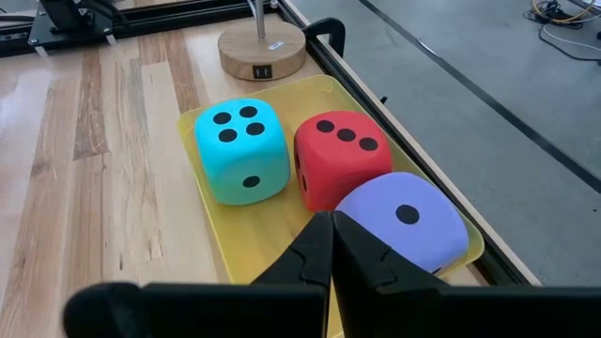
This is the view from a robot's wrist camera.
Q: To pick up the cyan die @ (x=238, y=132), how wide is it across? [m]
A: Approx. 0.078 meters
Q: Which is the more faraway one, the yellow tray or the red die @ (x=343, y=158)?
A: The yellow tray
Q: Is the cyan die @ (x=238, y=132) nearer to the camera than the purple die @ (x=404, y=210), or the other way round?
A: The purple die
